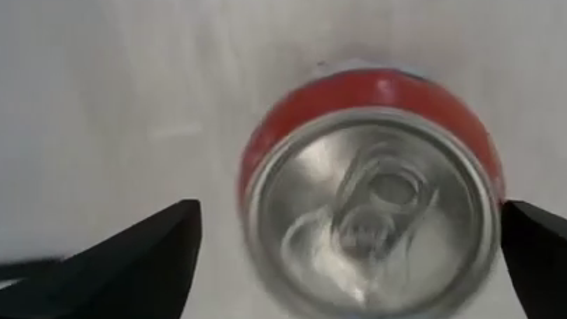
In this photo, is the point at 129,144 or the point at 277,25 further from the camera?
the point at 129,144

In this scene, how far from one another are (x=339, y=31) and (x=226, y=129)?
0.238ft

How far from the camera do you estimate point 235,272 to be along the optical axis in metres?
0.25

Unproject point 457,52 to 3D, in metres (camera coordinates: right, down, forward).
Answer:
(0.079, -0.049, 0.202)

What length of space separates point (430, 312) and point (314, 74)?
0.13 m

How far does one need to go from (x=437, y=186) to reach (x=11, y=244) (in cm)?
25.6

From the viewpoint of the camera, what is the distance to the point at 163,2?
0.692 ft

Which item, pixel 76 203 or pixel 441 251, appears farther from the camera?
pixel 76 203

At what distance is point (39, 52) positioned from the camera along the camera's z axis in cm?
22.6

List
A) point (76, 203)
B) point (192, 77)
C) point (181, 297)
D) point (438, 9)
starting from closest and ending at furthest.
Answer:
point (181, 297)
point (438, 9)
point (192, 77)
point (76, 203)

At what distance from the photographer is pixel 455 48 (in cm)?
20.1

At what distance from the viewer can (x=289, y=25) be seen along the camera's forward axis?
0.680ft

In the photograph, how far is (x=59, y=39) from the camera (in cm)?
22.3

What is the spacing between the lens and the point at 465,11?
0.20m

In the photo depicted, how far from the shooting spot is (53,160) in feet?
0.80

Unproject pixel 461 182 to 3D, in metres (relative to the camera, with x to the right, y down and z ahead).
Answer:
(0.039, 0.005, 0.097)

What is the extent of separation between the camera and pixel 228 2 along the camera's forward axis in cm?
20.7

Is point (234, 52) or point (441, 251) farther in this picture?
point (234, 52)

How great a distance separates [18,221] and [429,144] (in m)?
0.25

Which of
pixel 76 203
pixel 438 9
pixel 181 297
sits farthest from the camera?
pixel 76 203

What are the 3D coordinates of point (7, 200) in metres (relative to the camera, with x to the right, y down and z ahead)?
(-0.154, 0.023, 0.255)

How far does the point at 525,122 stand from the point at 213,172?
0.15 m

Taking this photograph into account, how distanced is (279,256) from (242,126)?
0.12m
